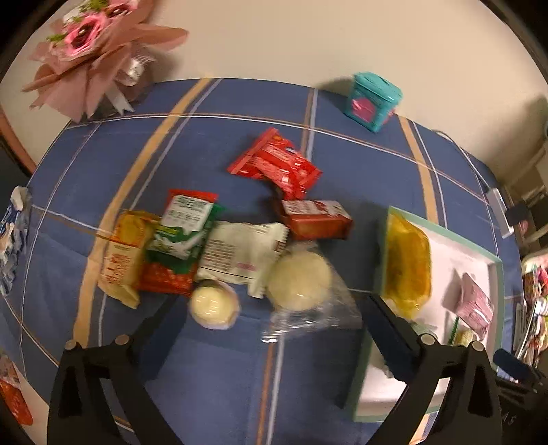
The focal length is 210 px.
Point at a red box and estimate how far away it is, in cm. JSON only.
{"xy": [315, 219], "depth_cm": 18.9}
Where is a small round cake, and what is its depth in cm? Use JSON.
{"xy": [214, 306], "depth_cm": 15.9}
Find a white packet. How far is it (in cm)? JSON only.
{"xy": [240, 253], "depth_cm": 17.3}
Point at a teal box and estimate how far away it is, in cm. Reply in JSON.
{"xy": [372, 101], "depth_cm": 26.2}
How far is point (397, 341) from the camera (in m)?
0.07
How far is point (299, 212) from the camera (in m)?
0.20
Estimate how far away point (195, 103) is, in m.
0.31
